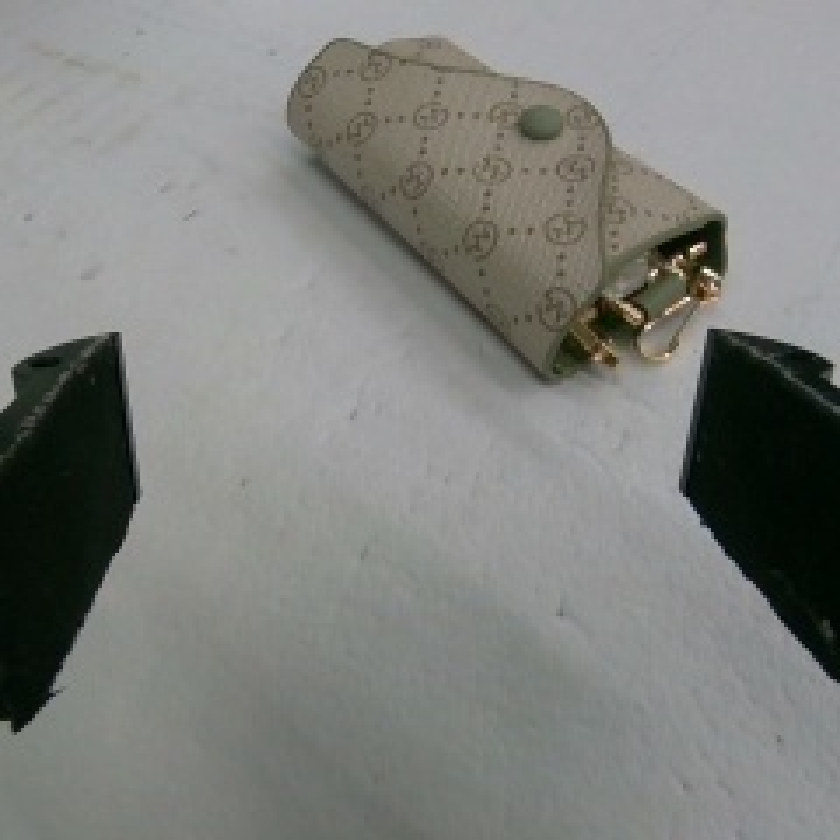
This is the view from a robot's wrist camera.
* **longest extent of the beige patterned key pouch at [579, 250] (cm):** 10
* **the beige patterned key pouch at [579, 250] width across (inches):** 2
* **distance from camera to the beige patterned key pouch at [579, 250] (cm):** 15
